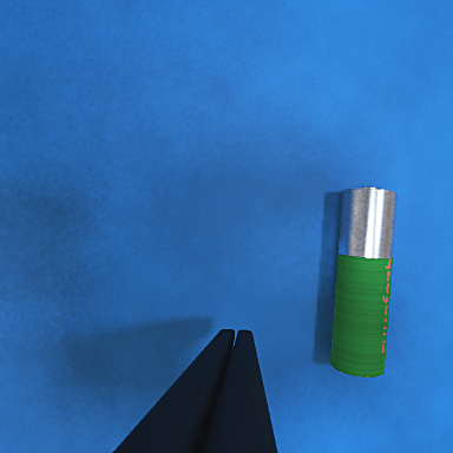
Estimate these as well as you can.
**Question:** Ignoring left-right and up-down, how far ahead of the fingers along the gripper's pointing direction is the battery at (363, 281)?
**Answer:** around 1.8 cm

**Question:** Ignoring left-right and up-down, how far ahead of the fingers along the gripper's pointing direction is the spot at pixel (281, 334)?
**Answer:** around 2.8 cm

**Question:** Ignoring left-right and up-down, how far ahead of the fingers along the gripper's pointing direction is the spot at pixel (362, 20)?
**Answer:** around 5.3 cm

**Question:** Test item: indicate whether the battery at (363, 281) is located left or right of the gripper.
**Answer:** right

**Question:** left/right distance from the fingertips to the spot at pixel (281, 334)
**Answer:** right 1.6 cm

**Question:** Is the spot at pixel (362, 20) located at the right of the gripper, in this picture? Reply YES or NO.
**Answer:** YES

